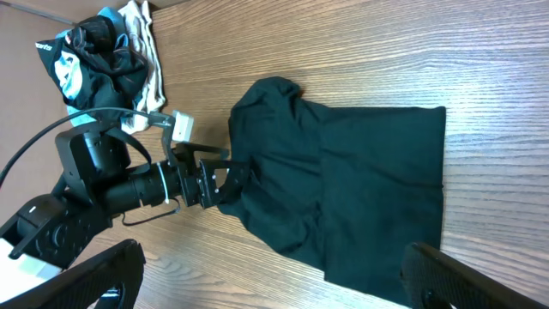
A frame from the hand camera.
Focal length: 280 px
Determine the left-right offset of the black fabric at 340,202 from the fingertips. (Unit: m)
0.093 m right
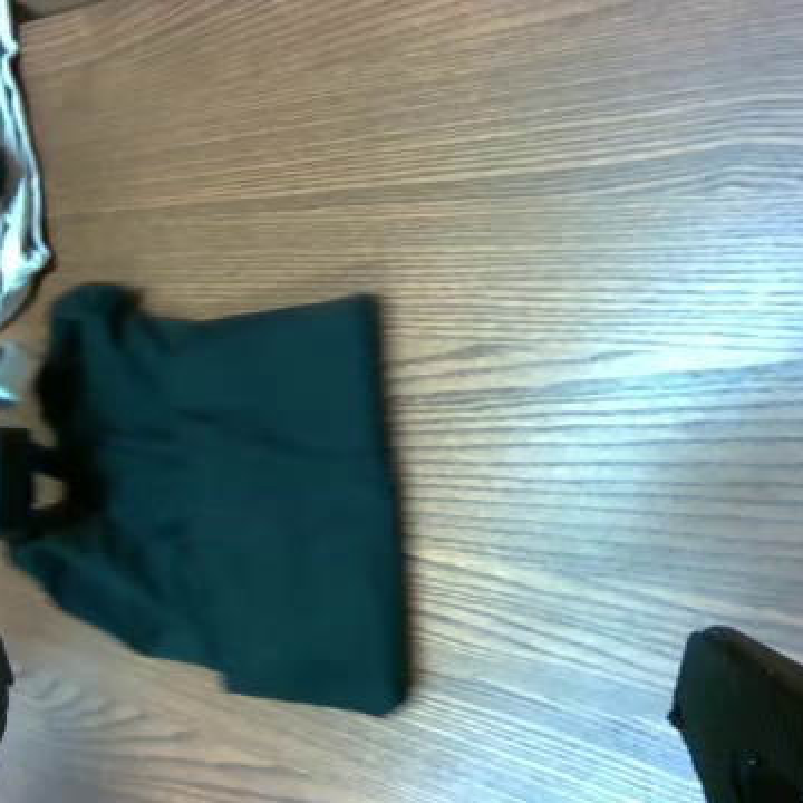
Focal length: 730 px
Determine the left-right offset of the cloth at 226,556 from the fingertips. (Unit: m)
0.081 m left
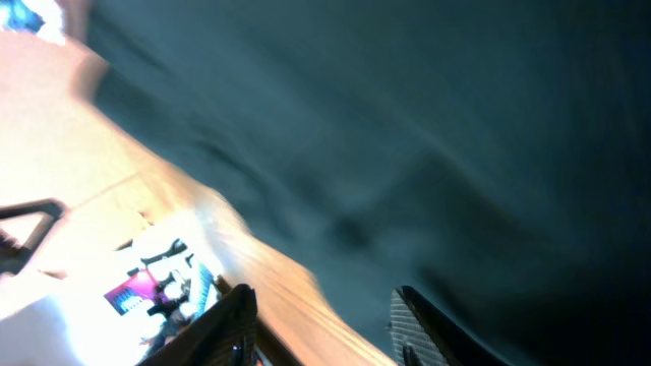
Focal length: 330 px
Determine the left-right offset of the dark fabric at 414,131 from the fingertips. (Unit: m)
0.027 m right
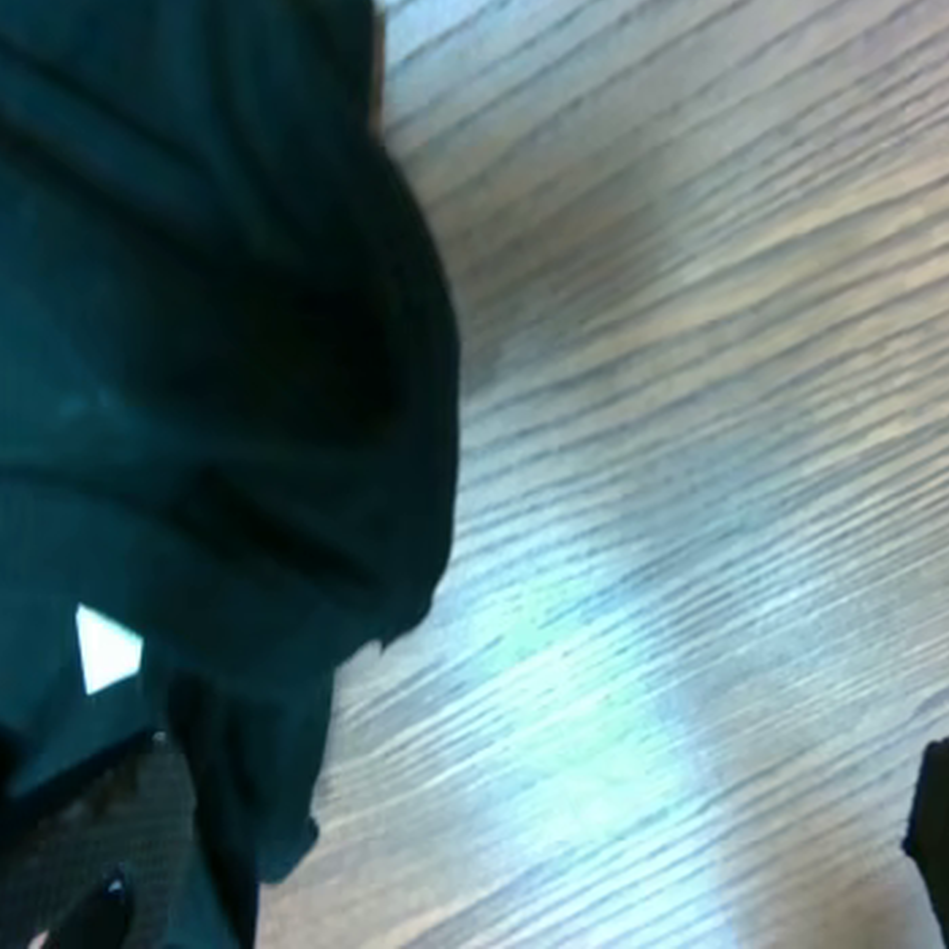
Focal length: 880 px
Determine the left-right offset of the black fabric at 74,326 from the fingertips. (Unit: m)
0.117 m left
